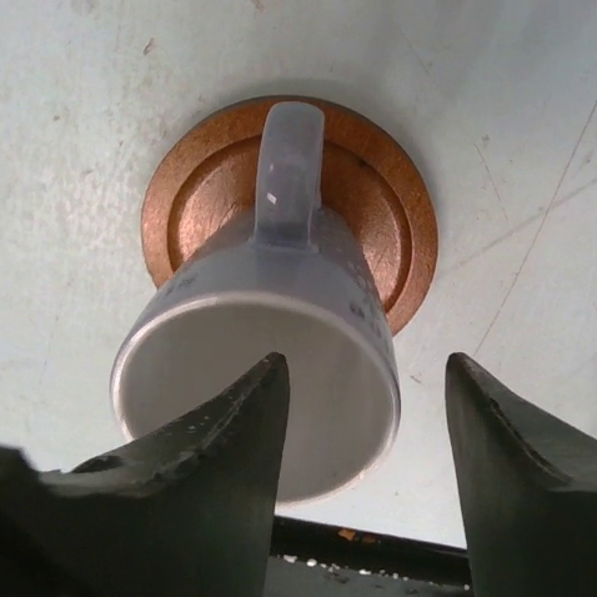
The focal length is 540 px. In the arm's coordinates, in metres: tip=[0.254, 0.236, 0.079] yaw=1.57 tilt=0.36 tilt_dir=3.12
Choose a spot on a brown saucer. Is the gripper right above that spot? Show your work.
Brown saucer: at (384, 212)
Where the gripper would land: (365, 260)
Error right in the picture ~ 0.007 m
Error up in the picture ~ 0.019 m
Picture right, in the arm's axes = (cos(yaw), sin(yaw)) = (cos(1.57), sin(1.57)) = (0.001, 1.000)
Picture up, in the arm's axes = (-sin(yaw), cos(yaw)) = (-1.000, 0.001)
Move = error right * picture right + error up * picture up = 0.007 * (0.001, 1.000) + 0.019 * (-1.000, 0.001) = (-0.019, 0.007) m
Goal = tip + move = (0.254, 0.236) + (-0.019, 0.007) = (0.235, 0.243) m
Distance to move = sqrt((-0.019)**2 + 0.007**2) = 0.02025 m
Lined up (within 0.02 m)? 0.02025 >= 0.02, so no
